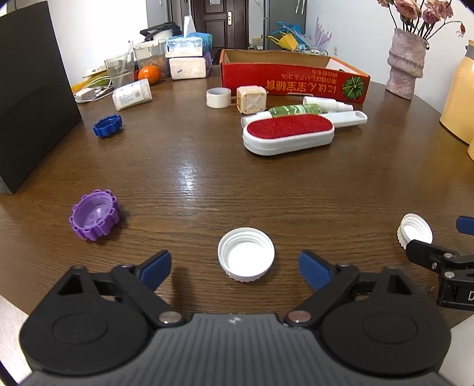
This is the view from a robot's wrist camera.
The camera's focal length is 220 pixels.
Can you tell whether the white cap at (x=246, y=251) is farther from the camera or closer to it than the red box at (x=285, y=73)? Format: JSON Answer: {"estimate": "closer"}
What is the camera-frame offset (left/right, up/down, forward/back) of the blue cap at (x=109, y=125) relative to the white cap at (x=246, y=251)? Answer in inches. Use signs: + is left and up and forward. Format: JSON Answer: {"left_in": 8.5, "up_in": 6.3, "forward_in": 5.6}
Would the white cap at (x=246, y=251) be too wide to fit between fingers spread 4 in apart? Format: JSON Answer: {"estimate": false}
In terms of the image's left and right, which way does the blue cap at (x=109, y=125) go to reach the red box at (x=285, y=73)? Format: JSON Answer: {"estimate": "right"}
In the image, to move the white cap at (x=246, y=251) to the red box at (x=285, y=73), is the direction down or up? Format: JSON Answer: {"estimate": "up"}
